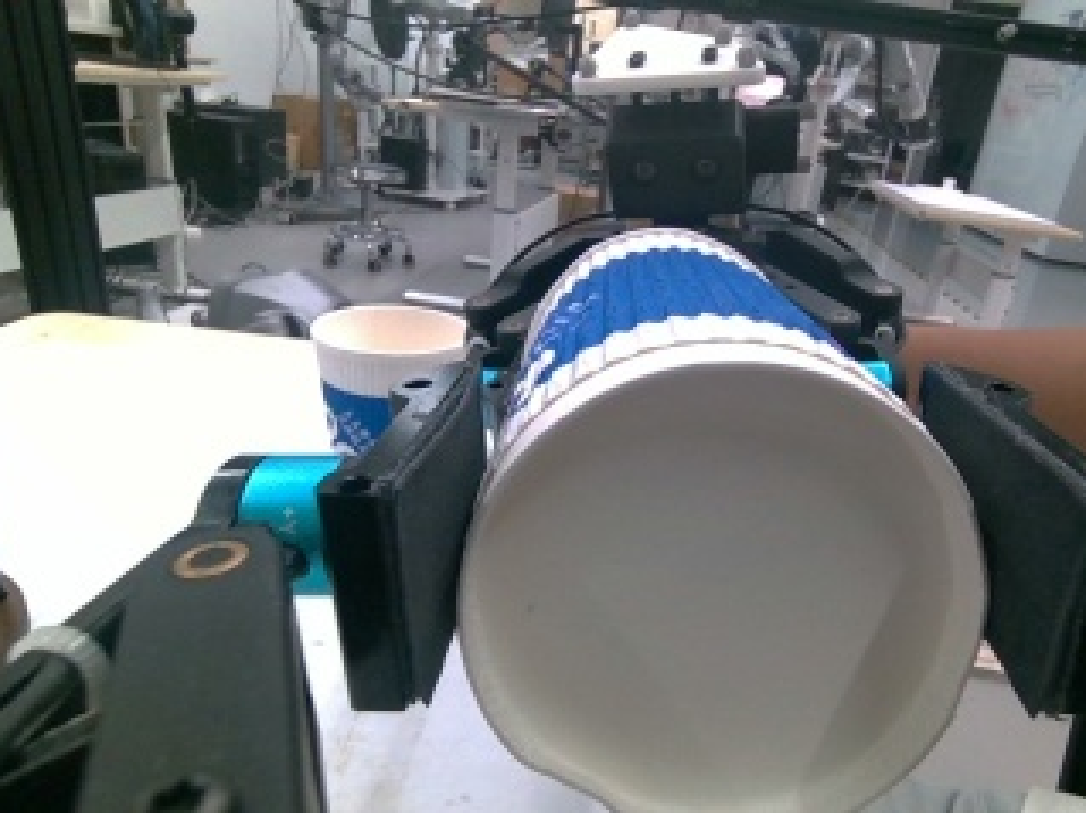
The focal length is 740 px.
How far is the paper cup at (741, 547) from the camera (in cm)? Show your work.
Real span ≈ 5.4 cm
Opposite edges: (491, 472), (983, 620)
Apparent span = √((983 - 491)² + (620 - 472)²) = 514 px
Distance = focal length · real span / apparent span = 740 · 5.4 / 514 = 7.8 cm
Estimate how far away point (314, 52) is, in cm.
393.7
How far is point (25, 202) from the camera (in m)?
1.11
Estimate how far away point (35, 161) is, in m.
1.09
